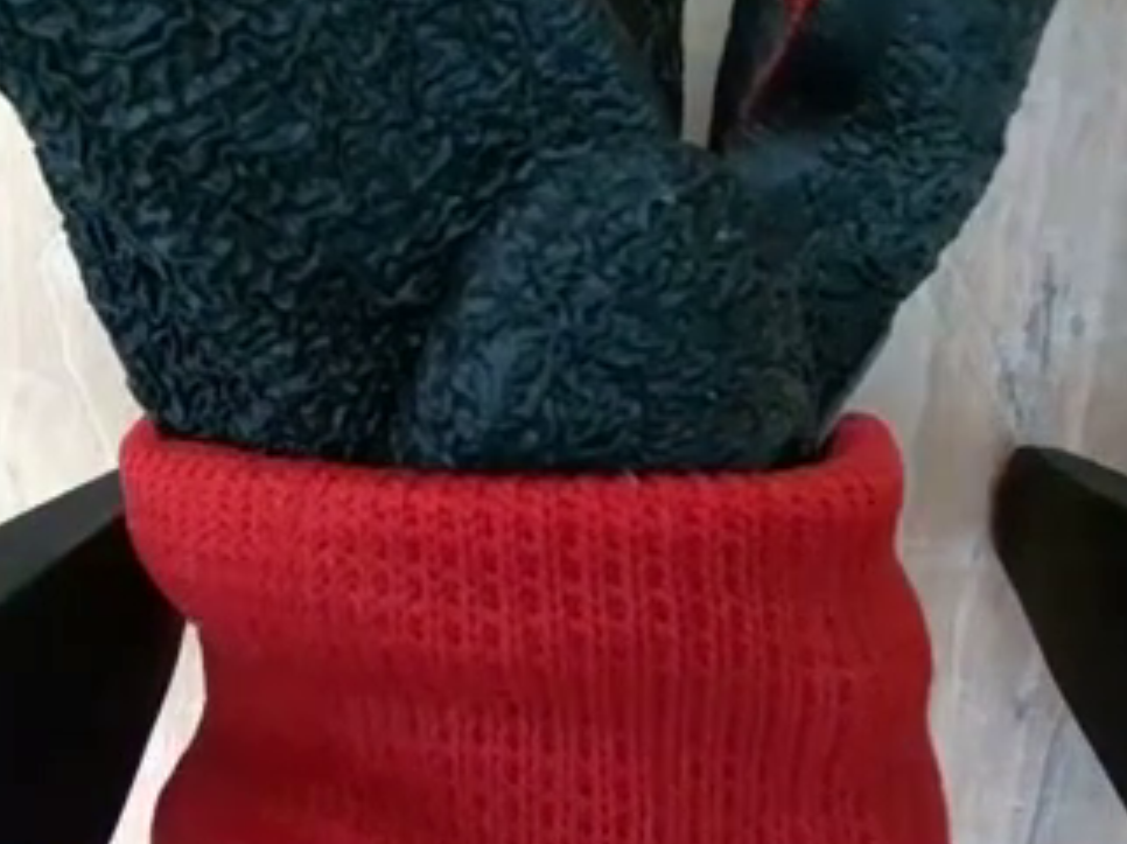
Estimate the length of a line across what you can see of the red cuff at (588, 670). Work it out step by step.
Actual size: about 4.7 cm
Edge pixels: (208, 670), (929, 670)
Apparent size = 929 - 208 = 721 px
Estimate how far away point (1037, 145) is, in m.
0.11
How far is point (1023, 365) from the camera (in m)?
0.11
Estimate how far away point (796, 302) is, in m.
0.07
